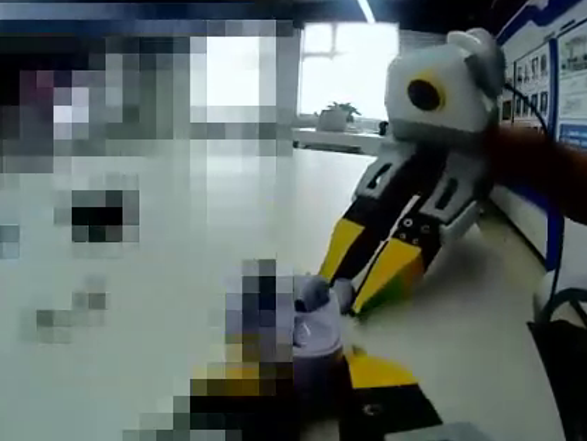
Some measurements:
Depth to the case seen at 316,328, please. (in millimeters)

Approximately 98 mm

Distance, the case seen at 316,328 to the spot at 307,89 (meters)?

Approximately 4.494 m

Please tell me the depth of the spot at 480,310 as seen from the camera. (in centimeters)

Approximately 15.2 cm

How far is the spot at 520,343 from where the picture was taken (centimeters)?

Approximately 11.8 cm

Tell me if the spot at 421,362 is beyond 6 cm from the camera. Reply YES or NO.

YES

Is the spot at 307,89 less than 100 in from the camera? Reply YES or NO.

NO

